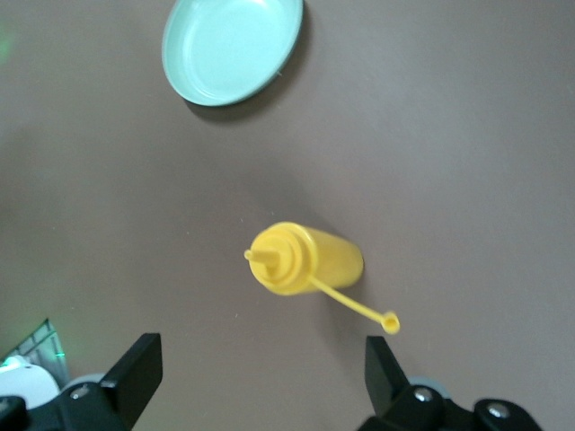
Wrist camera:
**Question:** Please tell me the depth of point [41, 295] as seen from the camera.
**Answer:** ~21 in

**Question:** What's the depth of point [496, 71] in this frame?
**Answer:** ~12 in

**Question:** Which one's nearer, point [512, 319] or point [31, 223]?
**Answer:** Point [512, 319]

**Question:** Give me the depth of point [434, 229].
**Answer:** ~13 in

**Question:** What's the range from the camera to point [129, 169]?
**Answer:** ~19 in

